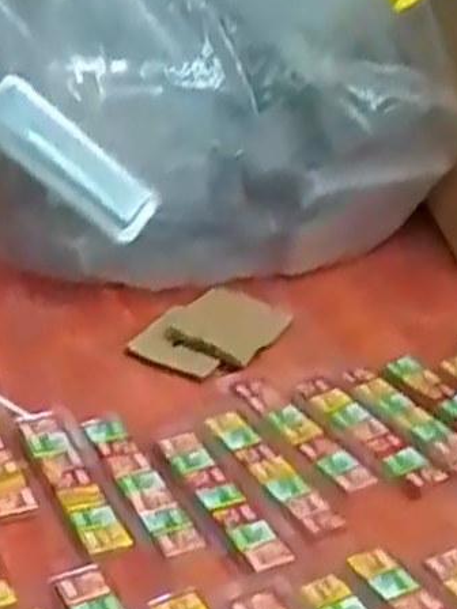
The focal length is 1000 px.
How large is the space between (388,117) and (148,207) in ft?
0.630

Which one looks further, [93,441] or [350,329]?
[350,329]

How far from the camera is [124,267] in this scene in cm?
77.7

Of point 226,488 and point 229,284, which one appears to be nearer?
point 226,488

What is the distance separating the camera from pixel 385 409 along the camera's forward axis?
668 mm

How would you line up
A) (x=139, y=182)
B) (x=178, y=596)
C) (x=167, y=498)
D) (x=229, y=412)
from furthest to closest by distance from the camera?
(x=139, y=182) → (x=229, y=412) → (x=167, y=498) → (x=178, y=596)

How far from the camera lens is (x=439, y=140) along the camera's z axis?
0.808 metres

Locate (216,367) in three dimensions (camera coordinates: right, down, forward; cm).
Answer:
(-0.8, 4.4, 69.4)

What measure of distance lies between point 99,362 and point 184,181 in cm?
14.6

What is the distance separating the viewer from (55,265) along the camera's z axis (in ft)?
2.517

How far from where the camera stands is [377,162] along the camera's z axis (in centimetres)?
81.0

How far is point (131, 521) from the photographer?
54.3cm

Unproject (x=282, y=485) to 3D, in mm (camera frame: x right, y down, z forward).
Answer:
(32, 106, 584)

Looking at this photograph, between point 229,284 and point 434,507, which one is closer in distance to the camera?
point 434,507

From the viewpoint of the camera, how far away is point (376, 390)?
683 millimetres

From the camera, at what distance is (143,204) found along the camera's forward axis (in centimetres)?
74.2

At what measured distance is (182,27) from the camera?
2.545ft

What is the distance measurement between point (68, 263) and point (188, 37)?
0.189 metres

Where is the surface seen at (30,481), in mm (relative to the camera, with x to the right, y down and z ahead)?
(-111, 100, 551)

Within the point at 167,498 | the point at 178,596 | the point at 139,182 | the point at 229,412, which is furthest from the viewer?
the point at 139,182

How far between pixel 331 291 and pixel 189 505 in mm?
314

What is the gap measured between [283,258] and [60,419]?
0.956ft

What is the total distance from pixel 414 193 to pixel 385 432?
281 mm
